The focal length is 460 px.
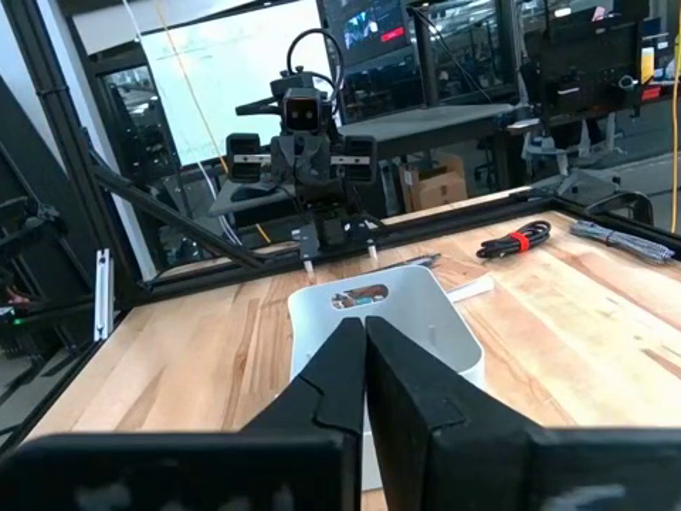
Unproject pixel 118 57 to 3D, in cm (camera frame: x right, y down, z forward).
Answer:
(-154.5, -137.5, 315.4)

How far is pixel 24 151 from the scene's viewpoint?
2.613 metres

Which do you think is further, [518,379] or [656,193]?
[656,193]

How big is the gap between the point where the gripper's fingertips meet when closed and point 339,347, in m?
0.023

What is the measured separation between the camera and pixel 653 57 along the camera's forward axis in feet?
7.827

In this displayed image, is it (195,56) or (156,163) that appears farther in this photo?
(156,163)

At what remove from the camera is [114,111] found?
3340mm

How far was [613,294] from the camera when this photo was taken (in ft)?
1.605

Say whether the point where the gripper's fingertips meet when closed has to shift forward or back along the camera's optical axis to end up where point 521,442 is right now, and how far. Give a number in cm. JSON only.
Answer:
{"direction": "back", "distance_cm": 7.0}

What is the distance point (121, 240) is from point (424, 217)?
1.698 feet

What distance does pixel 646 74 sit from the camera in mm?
2320

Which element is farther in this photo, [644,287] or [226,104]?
[226,104]

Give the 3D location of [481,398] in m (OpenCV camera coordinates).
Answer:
(0.020, 0.021, 0.068)

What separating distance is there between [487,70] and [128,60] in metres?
2.597

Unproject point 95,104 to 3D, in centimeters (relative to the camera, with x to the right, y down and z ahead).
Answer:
(-176.7, -108.9, 326.9)

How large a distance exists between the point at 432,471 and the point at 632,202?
2.393 ft

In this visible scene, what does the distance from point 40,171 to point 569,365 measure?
10.115 ft

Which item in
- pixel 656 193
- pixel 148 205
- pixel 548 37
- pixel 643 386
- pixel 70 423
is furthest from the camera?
pixel 656 193

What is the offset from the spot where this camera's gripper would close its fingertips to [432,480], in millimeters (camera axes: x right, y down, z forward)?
(5, 10, -49)

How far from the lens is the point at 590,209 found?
674 mm

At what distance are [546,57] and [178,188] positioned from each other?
8.258 feet

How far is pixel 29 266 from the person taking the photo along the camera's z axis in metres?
2.419

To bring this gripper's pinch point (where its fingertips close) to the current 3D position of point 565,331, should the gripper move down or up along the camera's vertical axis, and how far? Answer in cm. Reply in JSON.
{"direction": "down", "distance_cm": 5.3}

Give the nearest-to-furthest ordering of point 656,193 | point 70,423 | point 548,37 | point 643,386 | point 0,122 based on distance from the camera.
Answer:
point 643,386 → point 70,423 → point 548,37 → point 0,122 → point 656,193

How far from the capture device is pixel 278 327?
57.8cm

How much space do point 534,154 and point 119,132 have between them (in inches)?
120.29

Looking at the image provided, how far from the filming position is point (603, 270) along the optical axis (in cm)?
54.1
